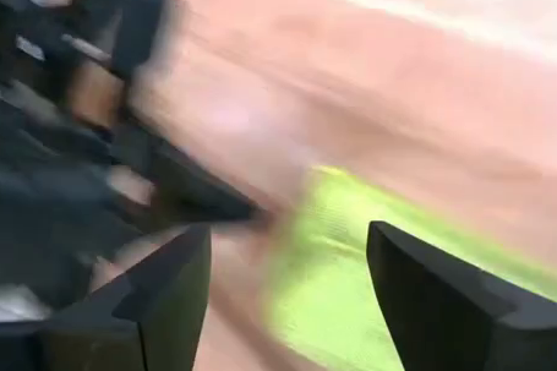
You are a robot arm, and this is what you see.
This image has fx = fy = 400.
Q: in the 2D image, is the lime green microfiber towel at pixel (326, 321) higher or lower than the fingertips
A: Lower.
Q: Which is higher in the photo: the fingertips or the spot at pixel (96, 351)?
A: The fingertips.
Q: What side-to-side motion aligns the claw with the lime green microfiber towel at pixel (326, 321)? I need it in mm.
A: Right: 30 mm.
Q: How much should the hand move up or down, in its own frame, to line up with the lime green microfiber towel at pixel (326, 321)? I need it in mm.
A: Down: 105 mm.
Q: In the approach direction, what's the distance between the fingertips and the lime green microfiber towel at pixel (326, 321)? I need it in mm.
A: 87 mm.
